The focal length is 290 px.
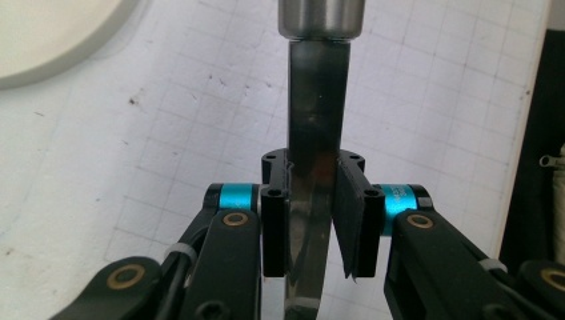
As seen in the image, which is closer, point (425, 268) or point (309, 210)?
point (425, 268)

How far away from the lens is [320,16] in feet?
0.237

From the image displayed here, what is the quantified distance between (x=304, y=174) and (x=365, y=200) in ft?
0.074

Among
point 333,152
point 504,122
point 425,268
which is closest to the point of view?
point 425,268

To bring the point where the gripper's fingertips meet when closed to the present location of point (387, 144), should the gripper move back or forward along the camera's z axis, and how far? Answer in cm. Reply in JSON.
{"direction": "forward", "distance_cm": 8.1}

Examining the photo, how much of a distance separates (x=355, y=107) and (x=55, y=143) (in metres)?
0.195

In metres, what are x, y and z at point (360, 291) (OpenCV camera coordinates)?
(0.050, 0.085, 0.186)

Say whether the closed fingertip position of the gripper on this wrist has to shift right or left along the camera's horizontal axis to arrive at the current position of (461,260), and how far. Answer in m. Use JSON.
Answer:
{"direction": "right", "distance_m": 0.026}

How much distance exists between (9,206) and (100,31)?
0.122 metres

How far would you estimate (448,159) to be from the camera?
7.72 inches

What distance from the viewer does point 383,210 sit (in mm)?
75

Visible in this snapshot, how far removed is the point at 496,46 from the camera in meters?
0.207

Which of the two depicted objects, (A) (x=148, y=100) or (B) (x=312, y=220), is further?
(A) (x=148, y=100)

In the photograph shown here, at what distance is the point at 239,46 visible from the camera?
0.195 metres

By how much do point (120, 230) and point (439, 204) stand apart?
0.207 m

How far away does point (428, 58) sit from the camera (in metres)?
0.202

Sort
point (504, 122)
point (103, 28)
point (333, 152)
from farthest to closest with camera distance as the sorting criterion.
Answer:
point (504, 122) → point (103, 28) → point (333, 152)

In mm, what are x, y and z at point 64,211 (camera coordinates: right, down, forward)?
(-136, 32, 179)

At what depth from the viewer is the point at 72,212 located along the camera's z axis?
17.9 cm

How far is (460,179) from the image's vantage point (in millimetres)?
195

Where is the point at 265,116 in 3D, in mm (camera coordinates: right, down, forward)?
(-11, -29, 192)

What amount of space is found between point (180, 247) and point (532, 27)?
0.911ft

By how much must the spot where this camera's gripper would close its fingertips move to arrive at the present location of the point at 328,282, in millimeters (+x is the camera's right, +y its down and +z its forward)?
(20, 71, 72)

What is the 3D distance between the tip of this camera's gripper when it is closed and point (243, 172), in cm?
8.2

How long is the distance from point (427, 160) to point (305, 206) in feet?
0.449

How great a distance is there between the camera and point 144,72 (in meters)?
0.190
